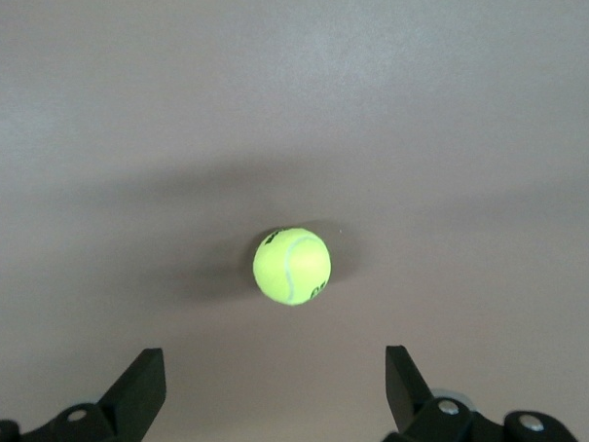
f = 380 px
Range to pixel (x=11, y=231)? Report lengths in m. Round it. Tell me briefly.
=> The distance between the lens and pixel (x=11, y=231) is 0.36 meters.
Which is further off, the ball @ (x=293, y=267) or pixel (x=34, y=290)? Use a full sentence.
=> Between pixel (x=34, y=290) and the ball @ (x=293, y=267), the one that lies farther from the camera is pixel (x=34, y=290).
Estimate how far from the lens pixel (x=298, y=185) is. Report lengths in m. Round it. Tell me briefly.
=> Pixel (x=298, y=185) has a depth from the camera of 0.35 meters.
As seen in the photo, which lies farther from the camera: pixel (x=58, y=139) or pixel (x=69, y=352)? Tell me briefly.
=> For pixel (x=58, y=139) versus pixel (x=69, y=352), the deeper object is pixel (x=69, y=352).
Under 0.04 meters from the camera, pixel (x=407, y=429)?
=> Nope.
Say whether pixel (x=512, y=338) is located less than 0.6 meters from the camera that shot this.
=> Yep.
Find the distance between pixel (x=34, y=290) and the ball @ (x=293, y=267). Report lengths in m. Round it. Use a full sentence.
=> The vector from pixel (x=34, y=290) to the ball @ (x=293, y=267) has a length of 0.27 meters.
